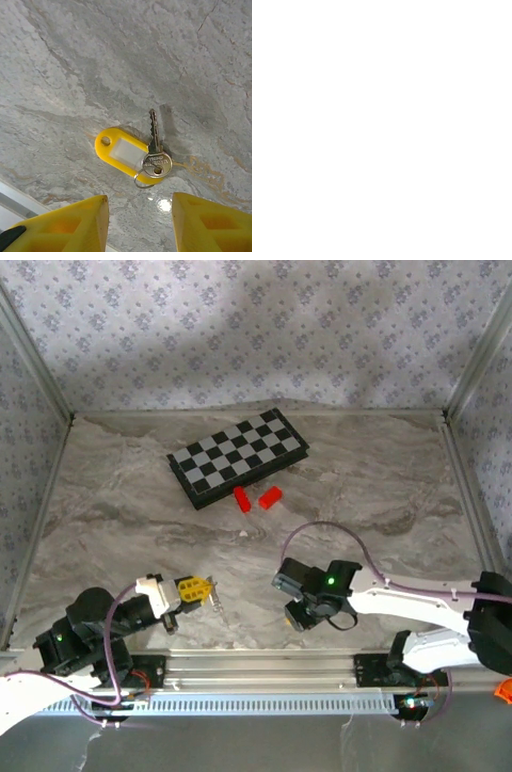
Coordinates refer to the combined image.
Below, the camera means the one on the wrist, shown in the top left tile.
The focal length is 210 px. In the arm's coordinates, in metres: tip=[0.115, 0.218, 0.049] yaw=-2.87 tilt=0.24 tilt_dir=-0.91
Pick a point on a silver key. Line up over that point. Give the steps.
Silver key: at (154, 152)
Going straight down, the gripper lands at: (145, 170)
Error right in the picture ≈ 0.005 m
Error up in the picture ≈ 0.012 m
Picture right, in the arm's axes = (cos(yaw), sin(yaw)) = (cos(-2.87), sin(-2.87)) = (-0.963, -0.268)
Picture up, in the arm's axes = (-sin(yaw), cos(yaw)) = (0.268, -0.963)
Move = error right × picture right + error up × picture up = 0.005 × (-0.963, -0.268) + 0.012 × (0.268, -0.963) = (-0.002, -0.013) m
Target = tip + move = (0.115, 0.218) + (-0.002, -0.013) = (0.113, 0.205) m
Distance to move = √((-0.002)² + (-0.013)²) = 0.013 m
Lined up already (within 0.02 m)? 0.013 < 0.02, so yes
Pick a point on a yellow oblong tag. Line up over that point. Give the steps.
Yellow oblong tag: at (122, 151)
Going straight down, the gripper lands at: (145, 170)
Error right in the picture ≈ -0.014 m
Error up in the picture ≈ 0.012 m
Picture right, in the arm's axes = (cos(yaw), sin(yaw)) = (cos(-2.87), sin(-2.87)) = (-0.963, -0.268)
Picture up, in the arm's axes = (-sin(yaw), cos(yaw)) = (0.268, -0.963)
Move = error right × picture right + error up × picture up = -0.014 × (-0.963, -0.268) + 0.012 × (0.268, -0.963) = (0.017, -0.008) m
Target = tip + move = (0.115, 0.218) + (0.017, -0.008) = (0.132, 0.210) m
Distance to move = √(0.017² + (-0.008)²) = 0.019 m
Lined up already (within 0.02 m)? 0.019 < 0.02, so yes
